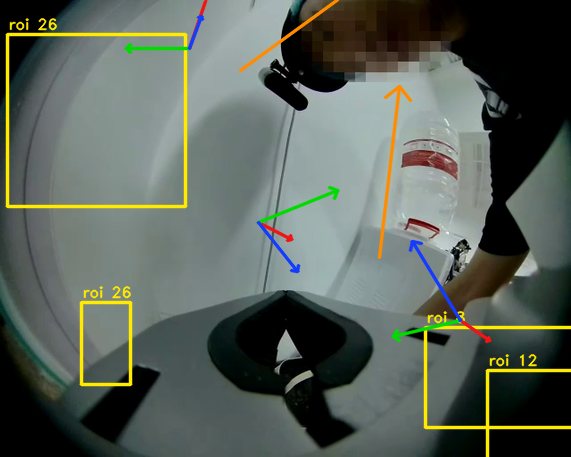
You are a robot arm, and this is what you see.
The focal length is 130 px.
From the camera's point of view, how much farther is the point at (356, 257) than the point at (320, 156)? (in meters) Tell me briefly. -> The gap is 0.117 meters.
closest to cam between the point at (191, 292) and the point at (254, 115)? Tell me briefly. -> It looks like the point at (254, 115) is nearer.
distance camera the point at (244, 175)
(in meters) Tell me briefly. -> About 0.271 meters.
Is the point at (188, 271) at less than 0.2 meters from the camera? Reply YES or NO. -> NO
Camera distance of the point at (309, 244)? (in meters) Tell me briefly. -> 0.373 meters.
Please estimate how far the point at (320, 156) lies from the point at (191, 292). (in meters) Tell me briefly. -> Around 0.485 meters.
